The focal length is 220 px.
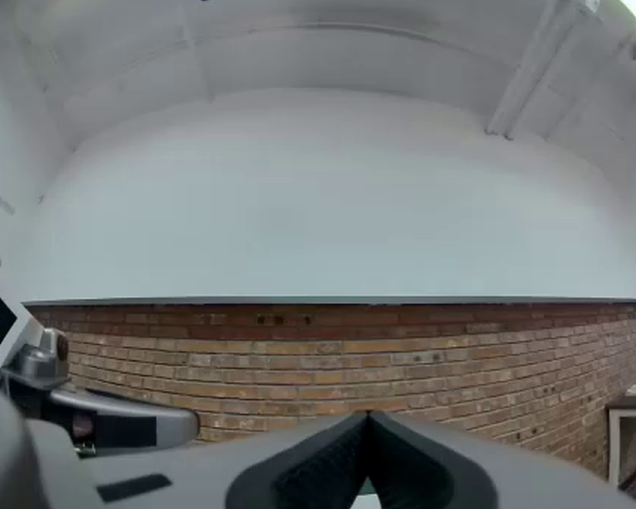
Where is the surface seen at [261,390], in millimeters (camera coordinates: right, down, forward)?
(-241, 514, 780)

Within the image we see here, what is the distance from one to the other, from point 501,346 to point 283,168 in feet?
4.571

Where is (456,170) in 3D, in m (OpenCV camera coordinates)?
(0.787, -0.536, 1.170)

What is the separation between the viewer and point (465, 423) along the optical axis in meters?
0.613

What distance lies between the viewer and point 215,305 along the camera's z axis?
3.220 feet

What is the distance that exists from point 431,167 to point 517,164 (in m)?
0.816

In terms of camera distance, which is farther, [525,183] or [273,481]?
[525,183]

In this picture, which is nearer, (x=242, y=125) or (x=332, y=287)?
(x=332, y=287)

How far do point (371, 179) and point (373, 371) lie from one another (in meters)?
0.912

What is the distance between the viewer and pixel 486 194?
1.069 metres

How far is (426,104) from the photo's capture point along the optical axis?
1619mm

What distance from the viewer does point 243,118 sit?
1.502 meters

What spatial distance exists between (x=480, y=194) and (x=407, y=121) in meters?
0.759

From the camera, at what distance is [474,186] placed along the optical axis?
109.8 cm

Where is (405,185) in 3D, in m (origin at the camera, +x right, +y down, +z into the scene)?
(0.433, -0.369, 1.097)

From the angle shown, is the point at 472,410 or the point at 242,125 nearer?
the point at 472,410

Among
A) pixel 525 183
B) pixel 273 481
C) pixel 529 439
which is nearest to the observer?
pixel 273 481

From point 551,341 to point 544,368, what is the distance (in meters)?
0.171

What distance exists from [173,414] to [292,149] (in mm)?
1338

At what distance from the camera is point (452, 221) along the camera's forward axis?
0.967m

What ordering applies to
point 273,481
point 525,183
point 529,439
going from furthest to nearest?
point 525,183, point 529,439, point 273,481

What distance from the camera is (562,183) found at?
117.2cm

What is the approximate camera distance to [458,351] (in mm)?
776
